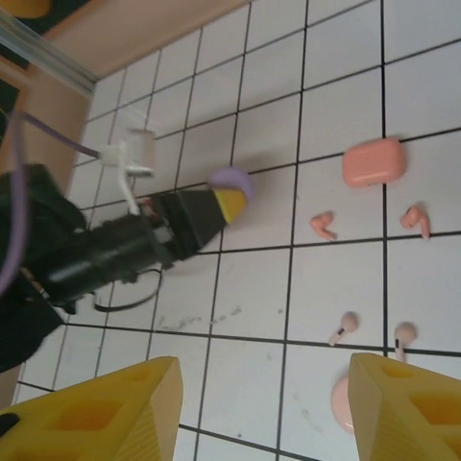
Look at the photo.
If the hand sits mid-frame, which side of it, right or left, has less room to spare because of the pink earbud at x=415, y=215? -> right
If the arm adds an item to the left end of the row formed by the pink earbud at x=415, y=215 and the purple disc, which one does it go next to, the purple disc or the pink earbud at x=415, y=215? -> the purple disc
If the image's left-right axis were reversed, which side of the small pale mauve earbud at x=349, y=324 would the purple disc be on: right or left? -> right
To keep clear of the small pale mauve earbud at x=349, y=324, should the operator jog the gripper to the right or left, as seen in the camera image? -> left
